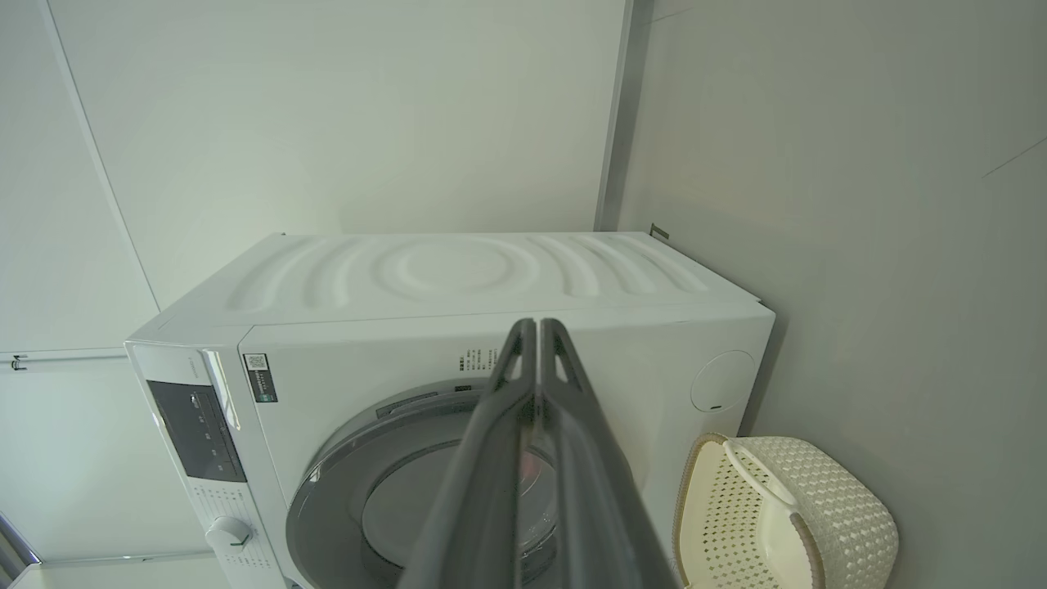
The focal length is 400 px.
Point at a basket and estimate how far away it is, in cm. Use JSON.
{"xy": [750, 538], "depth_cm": 57.4}
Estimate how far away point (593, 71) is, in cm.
85.8
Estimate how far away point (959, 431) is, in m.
0.35
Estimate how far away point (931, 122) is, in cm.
37.5
